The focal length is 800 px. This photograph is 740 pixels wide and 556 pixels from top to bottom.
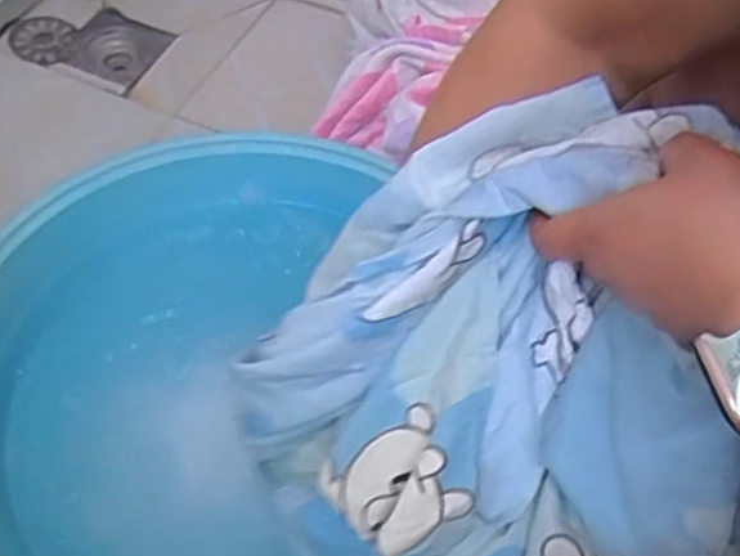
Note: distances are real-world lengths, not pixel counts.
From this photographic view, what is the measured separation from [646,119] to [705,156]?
70 mm

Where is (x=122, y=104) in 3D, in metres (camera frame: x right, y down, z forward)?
(-0.333, -0.230, 1.083)

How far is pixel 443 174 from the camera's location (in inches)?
17.37

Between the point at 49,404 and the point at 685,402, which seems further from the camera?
the point at 49,404

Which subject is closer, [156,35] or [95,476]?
[95,476]

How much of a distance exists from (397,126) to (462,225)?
504 mm

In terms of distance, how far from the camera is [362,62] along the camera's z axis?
0.96 m

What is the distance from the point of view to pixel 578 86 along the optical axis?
401 mm

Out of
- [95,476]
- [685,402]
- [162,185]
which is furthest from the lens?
[162,185]

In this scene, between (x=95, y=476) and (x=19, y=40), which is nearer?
(x=95, y=476)

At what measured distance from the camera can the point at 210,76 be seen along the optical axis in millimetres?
1140

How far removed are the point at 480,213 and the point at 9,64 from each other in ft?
2.95

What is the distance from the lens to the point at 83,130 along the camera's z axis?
1054 millimetres

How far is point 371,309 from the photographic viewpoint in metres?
0.46

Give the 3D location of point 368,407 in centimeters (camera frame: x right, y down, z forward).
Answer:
(-0.1, 8.2, 49.3)

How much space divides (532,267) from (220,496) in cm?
42.2

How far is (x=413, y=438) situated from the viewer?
1.586ft

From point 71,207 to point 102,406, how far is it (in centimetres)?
19.3

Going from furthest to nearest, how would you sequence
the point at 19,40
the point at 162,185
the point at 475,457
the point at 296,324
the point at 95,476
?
the point at 19,40 → the point at 162,185 → the point at 95,476 → the point at 296,324 → the point at 475,457

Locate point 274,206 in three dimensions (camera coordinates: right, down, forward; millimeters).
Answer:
(-101, -74, 847)

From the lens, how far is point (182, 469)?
0.75 m

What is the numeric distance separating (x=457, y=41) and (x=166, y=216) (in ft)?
1.27

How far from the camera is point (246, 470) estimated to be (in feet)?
2.47
